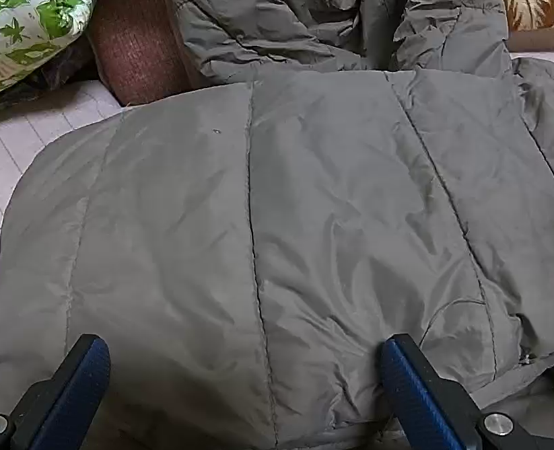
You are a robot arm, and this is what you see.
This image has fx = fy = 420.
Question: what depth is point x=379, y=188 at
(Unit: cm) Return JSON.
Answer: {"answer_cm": 14.3}

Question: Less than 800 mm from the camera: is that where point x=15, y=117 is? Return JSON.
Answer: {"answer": true}

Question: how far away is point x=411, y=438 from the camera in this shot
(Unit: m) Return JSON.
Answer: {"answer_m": 0.085}

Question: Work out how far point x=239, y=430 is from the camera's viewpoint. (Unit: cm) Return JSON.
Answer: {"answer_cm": 10.4}

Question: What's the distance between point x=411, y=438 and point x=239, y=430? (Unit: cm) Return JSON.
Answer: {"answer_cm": 4.7}

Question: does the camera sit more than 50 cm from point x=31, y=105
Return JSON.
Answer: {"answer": false}

